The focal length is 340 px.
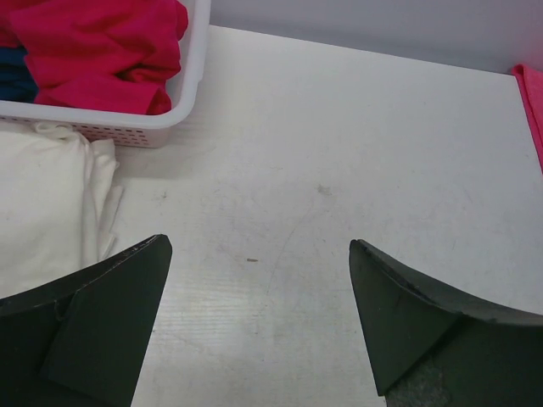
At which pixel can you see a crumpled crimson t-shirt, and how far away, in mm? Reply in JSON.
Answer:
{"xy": [102, 47], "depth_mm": 328}

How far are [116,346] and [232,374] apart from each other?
0.842ft

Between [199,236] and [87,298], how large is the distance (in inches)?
11.38

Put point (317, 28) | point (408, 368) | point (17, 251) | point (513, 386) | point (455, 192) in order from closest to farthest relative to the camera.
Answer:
point (513, 386), point (408, 368), point (17, 251), point (455, 192), point (317, 28)

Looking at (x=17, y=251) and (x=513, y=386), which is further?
(x=17, y=251)

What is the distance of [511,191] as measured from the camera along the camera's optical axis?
1.589ft

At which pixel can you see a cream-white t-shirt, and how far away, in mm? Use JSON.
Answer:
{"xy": [38, 203], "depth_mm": 283}

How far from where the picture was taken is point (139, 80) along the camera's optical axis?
1.150ft

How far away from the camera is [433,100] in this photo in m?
0.53

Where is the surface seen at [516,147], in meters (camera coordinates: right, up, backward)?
(0.389, 0.095, -0.521)

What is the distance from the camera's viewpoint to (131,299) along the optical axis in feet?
0.36

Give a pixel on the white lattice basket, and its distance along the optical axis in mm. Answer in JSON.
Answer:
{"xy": [193, 85], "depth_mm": 321}

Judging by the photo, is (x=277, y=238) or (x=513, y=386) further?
(x=277, y=238)

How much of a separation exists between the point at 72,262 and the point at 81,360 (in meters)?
0.24

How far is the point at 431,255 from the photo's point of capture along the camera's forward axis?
0.42m

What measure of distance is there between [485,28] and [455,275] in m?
0.40

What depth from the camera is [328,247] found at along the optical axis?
0.40m

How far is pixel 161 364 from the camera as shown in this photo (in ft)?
1.05

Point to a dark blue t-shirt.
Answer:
[13, 72]

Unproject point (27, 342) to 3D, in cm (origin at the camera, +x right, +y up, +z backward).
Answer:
(-4.8, -2.7, -6.5)

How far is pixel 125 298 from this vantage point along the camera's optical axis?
0.353ft
